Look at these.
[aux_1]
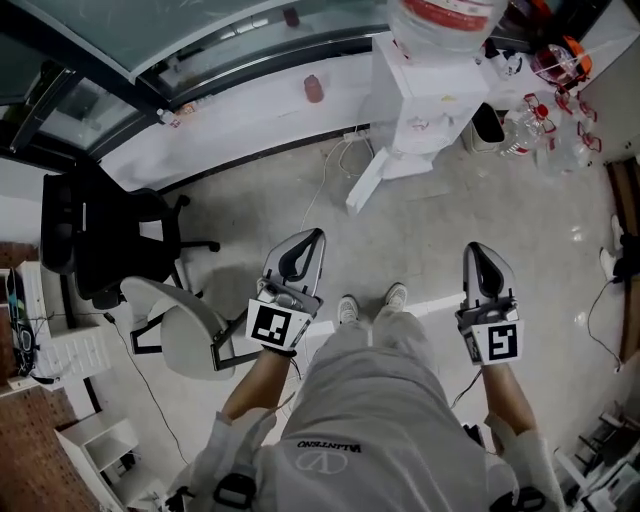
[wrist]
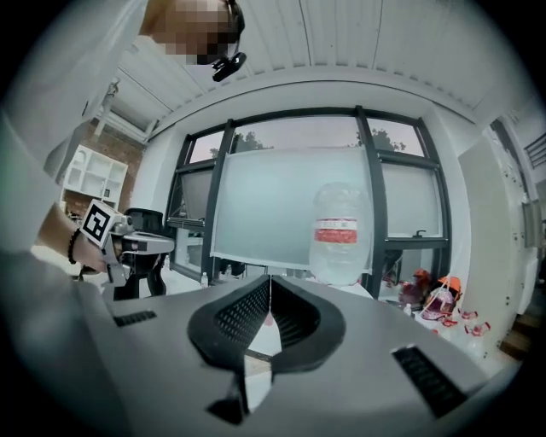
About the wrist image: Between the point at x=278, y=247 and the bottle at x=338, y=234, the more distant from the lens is the point at x=278, y=247.
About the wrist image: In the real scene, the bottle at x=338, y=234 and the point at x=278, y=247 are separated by 801 millimeters, point to point.
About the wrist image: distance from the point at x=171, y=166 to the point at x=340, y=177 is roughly 2349 millimeters
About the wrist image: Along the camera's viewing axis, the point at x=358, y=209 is 475 millimeters out.
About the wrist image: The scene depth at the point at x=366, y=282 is 945 millimeters.
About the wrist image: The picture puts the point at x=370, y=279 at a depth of 894 millimeters.
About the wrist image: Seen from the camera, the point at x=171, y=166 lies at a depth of 1669 millimeters.
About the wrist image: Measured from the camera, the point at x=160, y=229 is 803 millimeters away.
